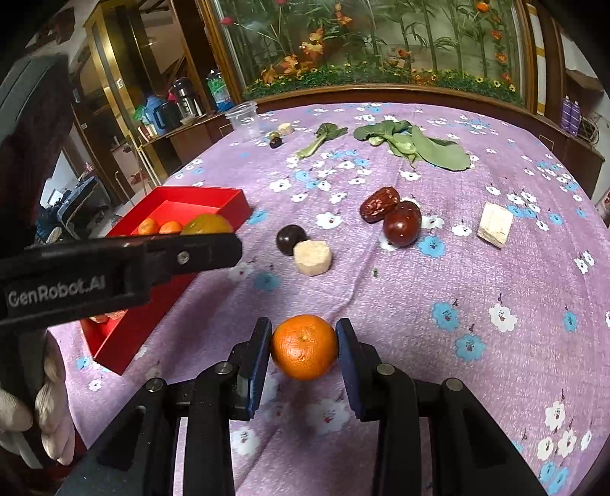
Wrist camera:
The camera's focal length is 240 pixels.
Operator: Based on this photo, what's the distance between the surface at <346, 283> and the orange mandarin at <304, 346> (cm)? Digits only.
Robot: 8.4
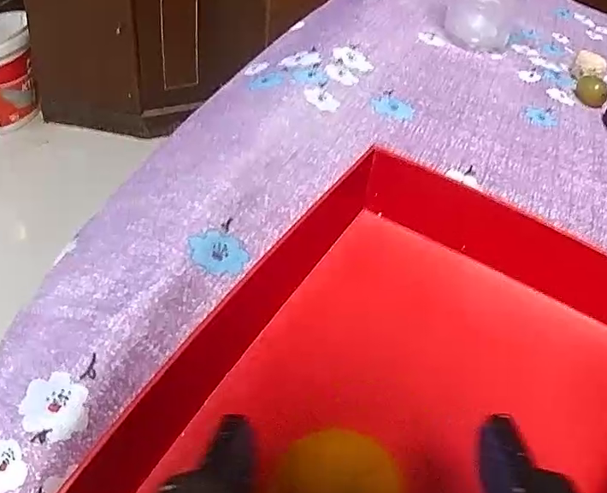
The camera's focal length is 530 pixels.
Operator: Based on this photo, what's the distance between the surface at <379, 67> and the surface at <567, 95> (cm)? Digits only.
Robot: 14.7
